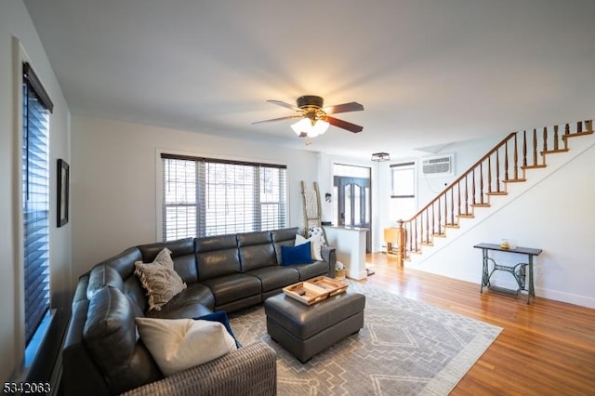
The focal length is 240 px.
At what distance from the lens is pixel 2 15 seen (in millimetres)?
1093

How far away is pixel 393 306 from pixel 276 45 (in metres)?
3.46

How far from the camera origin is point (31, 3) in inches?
50.6

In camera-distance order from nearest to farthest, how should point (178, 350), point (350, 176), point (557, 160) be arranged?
point (178, 350)
point (557, 160)
point (350, 176)

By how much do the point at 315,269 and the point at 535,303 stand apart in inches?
127

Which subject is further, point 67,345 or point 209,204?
point 209,204

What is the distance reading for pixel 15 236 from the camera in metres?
1.25

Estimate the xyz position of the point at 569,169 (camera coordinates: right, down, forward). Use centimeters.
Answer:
(399, -42, 359)

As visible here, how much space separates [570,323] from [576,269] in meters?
1.03

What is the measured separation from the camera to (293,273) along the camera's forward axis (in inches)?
142

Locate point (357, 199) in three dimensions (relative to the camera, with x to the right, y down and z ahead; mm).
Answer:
(1594, 37, 6492)

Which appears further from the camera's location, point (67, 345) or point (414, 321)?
point (414, 321)

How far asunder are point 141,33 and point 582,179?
5.46 m

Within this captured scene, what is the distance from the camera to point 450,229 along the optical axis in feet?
15.7

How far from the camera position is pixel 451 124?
11.0ft

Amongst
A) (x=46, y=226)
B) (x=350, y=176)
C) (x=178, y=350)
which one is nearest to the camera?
(x=178, y=350)

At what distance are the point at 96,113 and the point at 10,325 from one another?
106 inches

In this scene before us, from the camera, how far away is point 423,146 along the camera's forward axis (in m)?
4.86

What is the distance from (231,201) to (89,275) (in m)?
2.33

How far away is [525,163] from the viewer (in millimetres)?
3998

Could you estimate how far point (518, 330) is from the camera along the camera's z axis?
9.31ft

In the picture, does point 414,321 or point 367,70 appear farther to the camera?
point 414,321

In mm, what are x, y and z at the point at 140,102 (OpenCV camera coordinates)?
(-1691, -1029, 2637)
